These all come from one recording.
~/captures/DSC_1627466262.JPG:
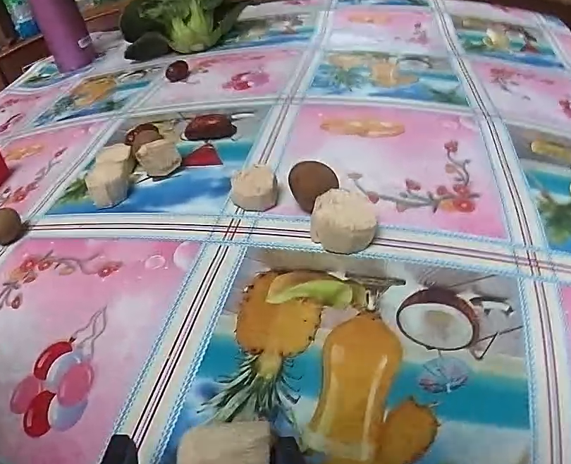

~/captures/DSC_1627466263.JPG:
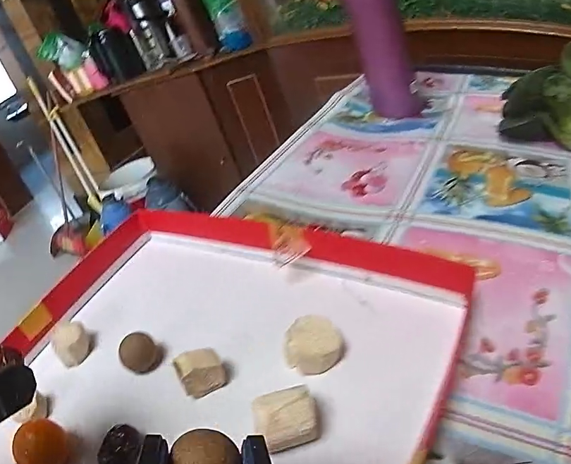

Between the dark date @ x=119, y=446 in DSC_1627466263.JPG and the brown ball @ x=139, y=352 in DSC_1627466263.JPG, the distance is 6 centimetres.
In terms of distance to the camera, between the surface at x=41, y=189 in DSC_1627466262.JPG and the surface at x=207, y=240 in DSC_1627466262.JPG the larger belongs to the surface at x=41, y=189 in DSC_1627466262.JPG.
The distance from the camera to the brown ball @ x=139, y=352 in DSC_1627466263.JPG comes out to 22 centimetres.
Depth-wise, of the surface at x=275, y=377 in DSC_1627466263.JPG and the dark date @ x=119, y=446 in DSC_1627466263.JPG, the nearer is the dark date @ x=119, y=446 in DSC_1627466263.JPG.
